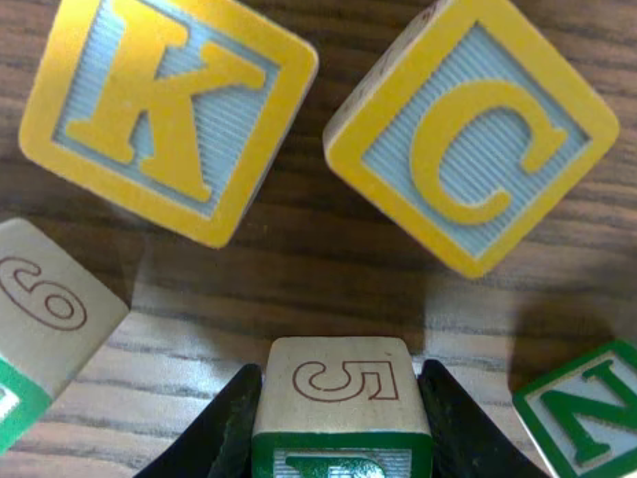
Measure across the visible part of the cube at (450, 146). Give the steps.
Real size ≈ 3.0 cm
Endpoints: (385, 213), (550, 46)
Size in the image = √((550 − 385)² + (213 − 46)²) = 235 px
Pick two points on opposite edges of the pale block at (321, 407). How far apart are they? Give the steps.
Real size ≈ 2.9 cm
Endpoints: (258, 407), (423, 407)
Size in the image = 423 − 258 = 165 px
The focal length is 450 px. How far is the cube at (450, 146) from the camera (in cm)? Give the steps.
Distance = focal length × real size / size in the image = 450 × 3.0 / 235 = 5.7 cm
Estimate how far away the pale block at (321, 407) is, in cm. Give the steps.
Distance = focal length × real size / size in the image = 450 × 2.9 / 165 = 7.9 cm
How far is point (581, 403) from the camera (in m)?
0.094
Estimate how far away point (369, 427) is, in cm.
7.4
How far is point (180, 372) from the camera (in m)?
0.102
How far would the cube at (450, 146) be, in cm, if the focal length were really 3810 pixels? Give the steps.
Distance = focal length × real size / size in the image = 3810 × 3.0 / 235 = 48.6 cm
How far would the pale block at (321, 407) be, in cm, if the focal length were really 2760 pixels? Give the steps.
Distance = focal length × real size / size in the image = 2760 × 2.9 / 165 = 48.5 cm
